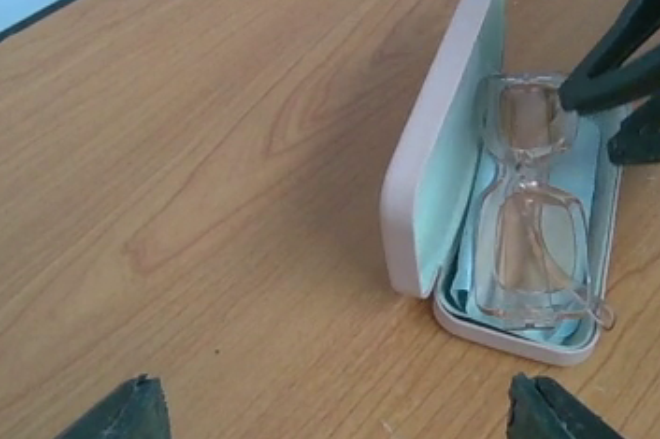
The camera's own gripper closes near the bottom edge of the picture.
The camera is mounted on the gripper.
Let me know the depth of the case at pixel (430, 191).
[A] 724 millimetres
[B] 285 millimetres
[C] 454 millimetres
B
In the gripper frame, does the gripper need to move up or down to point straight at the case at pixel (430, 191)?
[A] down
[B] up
A
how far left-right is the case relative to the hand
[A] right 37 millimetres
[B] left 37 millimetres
A
